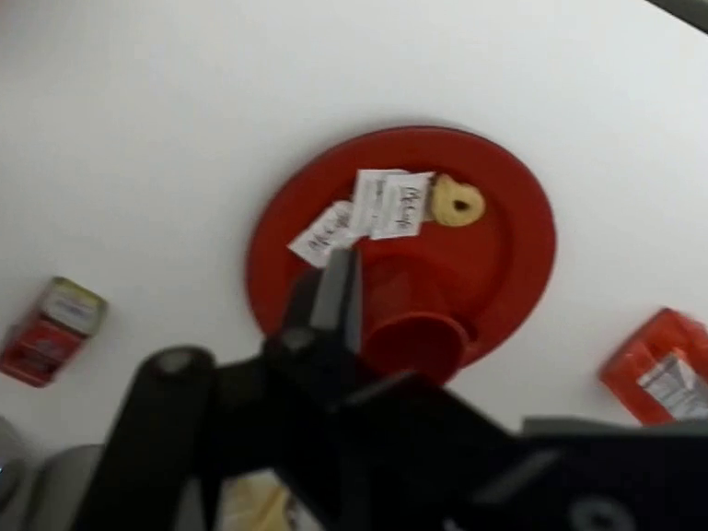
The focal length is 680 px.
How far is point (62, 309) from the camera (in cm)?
52.4
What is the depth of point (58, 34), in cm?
45.6
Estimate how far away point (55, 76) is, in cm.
46.8
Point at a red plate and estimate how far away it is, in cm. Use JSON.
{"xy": [490, 257], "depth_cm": 59.6}
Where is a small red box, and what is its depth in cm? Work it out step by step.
Location: (48, 336)
Opposite edges: (27, 314), (74, 354)
Size in pixels = sqrt((74 - 27)^2 + (354 - 314)^2) = 62 px
Real size ≈ 4.7 cm
Distance from the camera = focal length * real size / size in pixels = 680 * 4.7 / 62 = 51.5 cm
